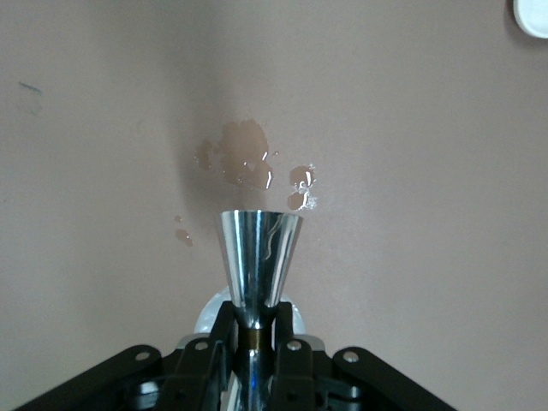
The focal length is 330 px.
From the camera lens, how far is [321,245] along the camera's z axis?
0.36 metres

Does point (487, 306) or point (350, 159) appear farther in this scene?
point (487, 306)

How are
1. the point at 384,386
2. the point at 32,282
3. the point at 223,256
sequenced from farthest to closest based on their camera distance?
1. the point at 32,282
2. the point at 223,256
3. the point at 384,386

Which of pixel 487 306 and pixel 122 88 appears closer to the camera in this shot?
pixel 122 88

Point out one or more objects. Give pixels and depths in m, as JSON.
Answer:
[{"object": "jigger", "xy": [257, 253], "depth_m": 0.138}]

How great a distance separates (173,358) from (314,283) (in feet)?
0.90

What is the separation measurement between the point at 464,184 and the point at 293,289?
0.21m

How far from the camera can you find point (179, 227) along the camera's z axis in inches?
13.70

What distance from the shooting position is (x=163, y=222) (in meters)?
0.35

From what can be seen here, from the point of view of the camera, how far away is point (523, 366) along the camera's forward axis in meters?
0.43

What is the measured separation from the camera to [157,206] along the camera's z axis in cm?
33.9

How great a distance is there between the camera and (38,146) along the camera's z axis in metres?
0.31

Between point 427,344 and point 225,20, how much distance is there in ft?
1.40

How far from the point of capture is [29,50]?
0.932 feet

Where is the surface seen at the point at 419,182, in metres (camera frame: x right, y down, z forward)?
(0.145, -0.027, 0.335)

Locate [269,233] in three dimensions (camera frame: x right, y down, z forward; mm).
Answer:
(-3, 10, 139)

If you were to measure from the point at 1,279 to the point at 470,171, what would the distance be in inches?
20.31

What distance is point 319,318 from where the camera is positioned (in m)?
0.40
